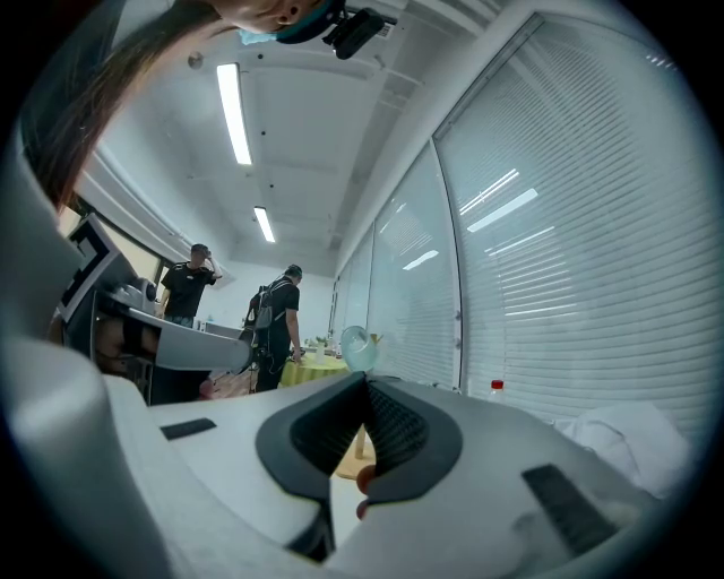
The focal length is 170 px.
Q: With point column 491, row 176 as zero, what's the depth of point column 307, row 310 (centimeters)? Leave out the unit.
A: 364.3
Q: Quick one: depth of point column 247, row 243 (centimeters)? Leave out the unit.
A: 420.2
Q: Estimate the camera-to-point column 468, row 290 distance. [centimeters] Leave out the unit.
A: 60.6
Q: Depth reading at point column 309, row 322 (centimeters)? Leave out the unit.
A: 409.1
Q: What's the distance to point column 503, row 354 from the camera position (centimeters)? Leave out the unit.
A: 42.2
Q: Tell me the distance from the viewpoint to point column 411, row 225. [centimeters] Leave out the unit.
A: 111.7
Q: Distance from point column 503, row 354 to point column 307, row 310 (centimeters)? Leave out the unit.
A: 419.2
